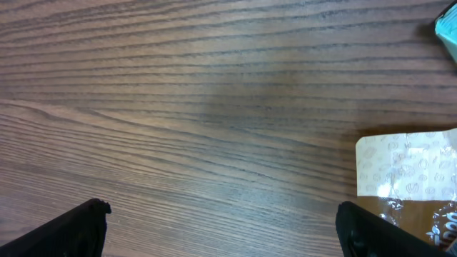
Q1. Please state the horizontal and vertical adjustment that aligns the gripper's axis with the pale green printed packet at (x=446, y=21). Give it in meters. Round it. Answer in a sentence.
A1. The in-plane displacement from the gripper axis to the pale green printed packet at (x=446, y=21) amounts to 0.12 m to the right and 0.07 m up.

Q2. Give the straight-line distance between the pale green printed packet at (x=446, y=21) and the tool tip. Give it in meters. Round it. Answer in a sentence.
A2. The gap from the gripper tips to the pale green printed packet at (x=446, y=21) is around 0.16 m.

